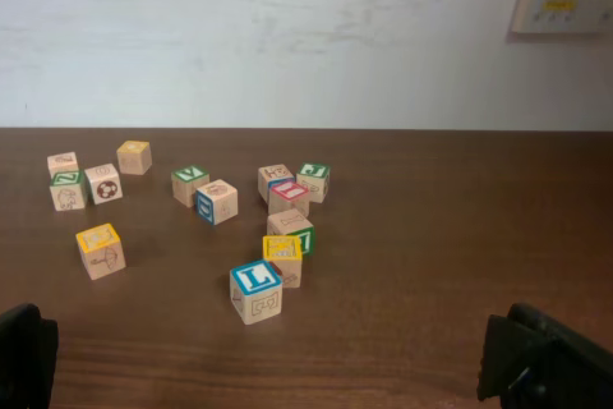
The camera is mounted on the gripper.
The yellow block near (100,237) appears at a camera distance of 34.8 cm.
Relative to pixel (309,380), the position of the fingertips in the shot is higher.
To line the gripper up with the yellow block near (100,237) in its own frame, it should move 12.6 cm left and 11.8 cm down.
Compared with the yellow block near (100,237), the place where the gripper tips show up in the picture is lower.
